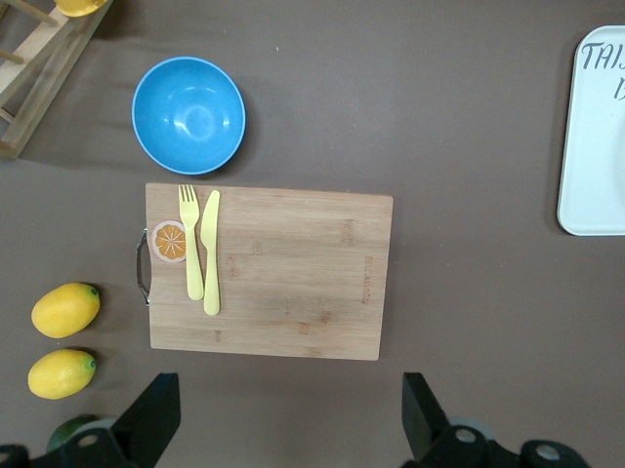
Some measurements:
> narrower than 29 mm, the orange located at [168, 243]?
No
> Where along the depth axis is the orange located at [168, 243], counting from the camera? Use a full sentence.
The range from the camera to the orange located at [168, 243] is 508 mm.
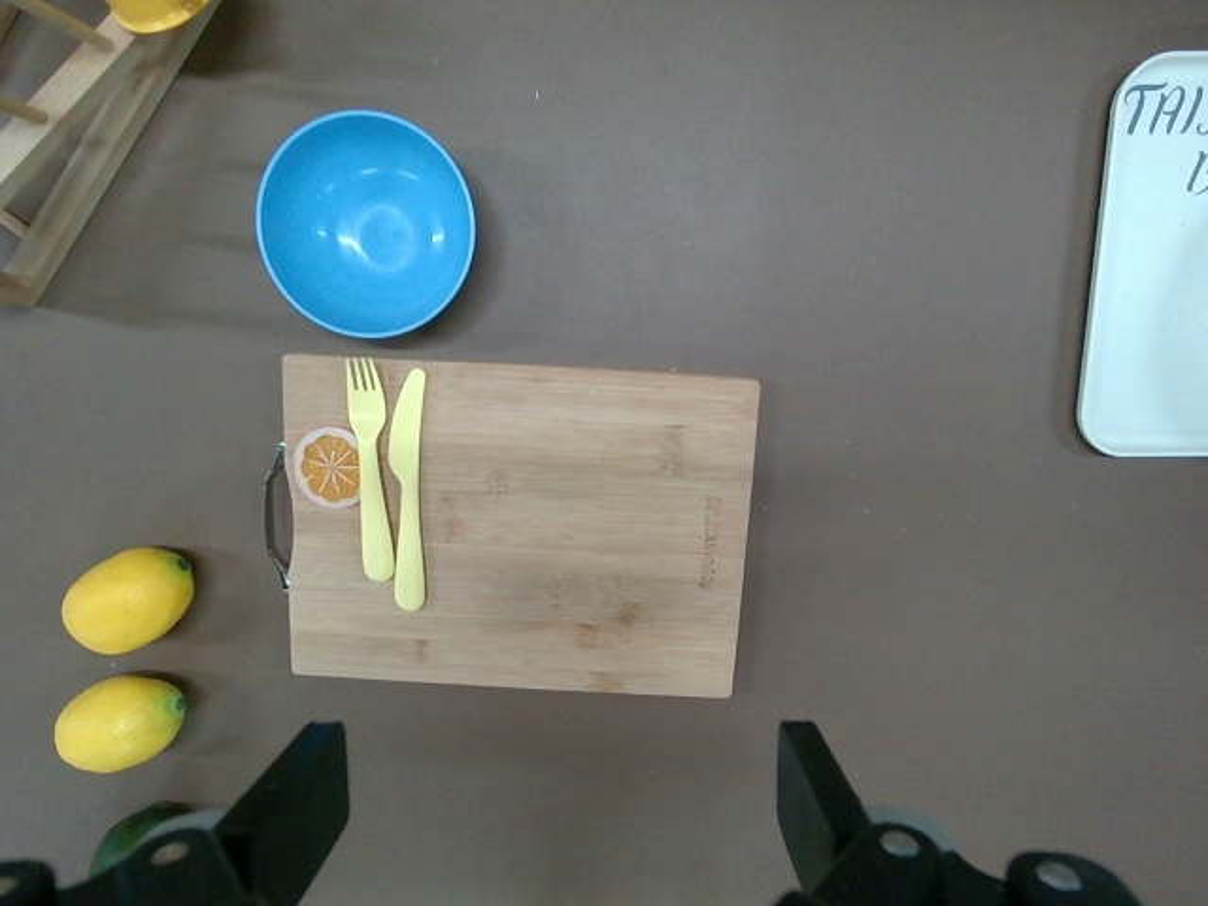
> Where along the depth axis is the orange located at [325, 453], counting from the camera? Use a full sentence.
The range from the camera to the orange located at [325, 453] is 506 mm.
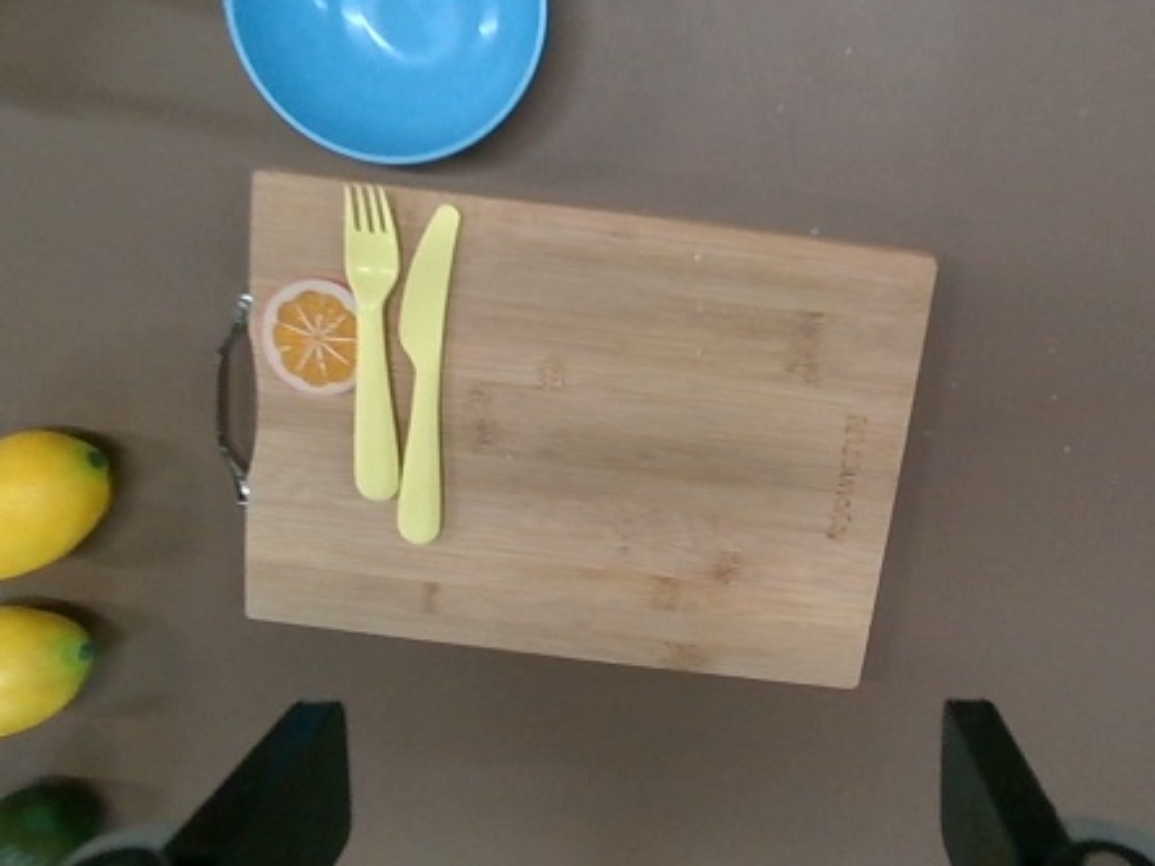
> Where along the depth axis is the orange located at [313, 315], counting from the camera? Use a full sentence.
The range from the camera to the orange located at [313, 315] is 486 mm.
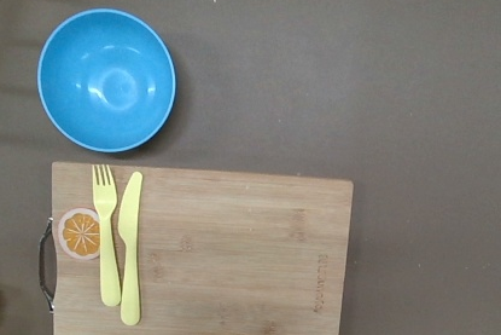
> Where along the depth axis is the orange located at [79, 224], counting from the camera? Use a full sentence.
The range from the camera to the orange located at [79, 224] is 512 mm.
